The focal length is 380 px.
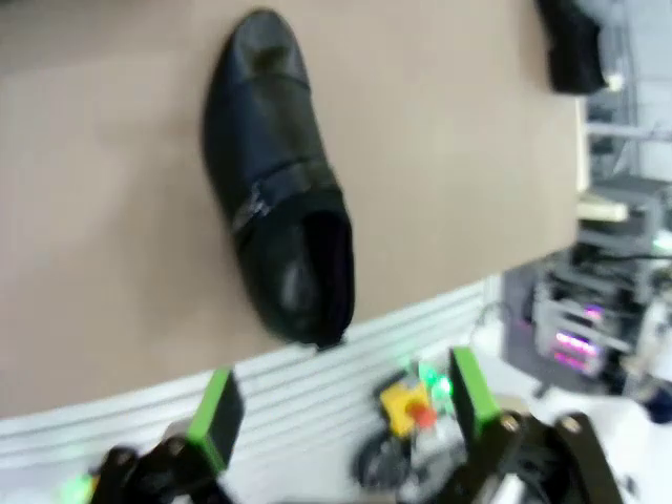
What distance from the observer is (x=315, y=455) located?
1.996 feet

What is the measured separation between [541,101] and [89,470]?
883 mm

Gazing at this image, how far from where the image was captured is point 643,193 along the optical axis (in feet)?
5.172

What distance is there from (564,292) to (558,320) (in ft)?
0.661

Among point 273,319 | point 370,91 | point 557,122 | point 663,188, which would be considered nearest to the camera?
point 273,319

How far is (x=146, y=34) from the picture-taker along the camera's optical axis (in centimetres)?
23.9

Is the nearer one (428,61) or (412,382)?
(428,61)

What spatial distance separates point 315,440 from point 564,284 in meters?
2.348

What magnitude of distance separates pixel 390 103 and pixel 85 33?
0.296 meters

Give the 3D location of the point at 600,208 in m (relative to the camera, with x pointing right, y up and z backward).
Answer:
(0.776, 0.147, -0.939)

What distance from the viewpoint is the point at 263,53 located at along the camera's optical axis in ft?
0.839

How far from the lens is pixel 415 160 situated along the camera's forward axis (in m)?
0.401

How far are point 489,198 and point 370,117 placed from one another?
21.8 centimetres

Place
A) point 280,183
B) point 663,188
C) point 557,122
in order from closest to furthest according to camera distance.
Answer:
point 280,183, point 557,122, point 663,188

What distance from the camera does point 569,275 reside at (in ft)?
6.947

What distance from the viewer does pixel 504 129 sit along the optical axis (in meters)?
0.471

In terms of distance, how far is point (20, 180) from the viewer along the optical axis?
0.215 metres

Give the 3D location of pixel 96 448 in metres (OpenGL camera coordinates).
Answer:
(-0.339, -0.267, -0.409)

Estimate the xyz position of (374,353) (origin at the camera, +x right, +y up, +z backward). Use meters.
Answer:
(0.060, -0.158, -0.618)

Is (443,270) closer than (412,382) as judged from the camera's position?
Yes

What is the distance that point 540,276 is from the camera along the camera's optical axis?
7.437 feet

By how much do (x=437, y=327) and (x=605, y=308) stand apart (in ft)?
6.804

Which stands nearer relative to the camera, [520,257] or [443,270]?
[443,270]
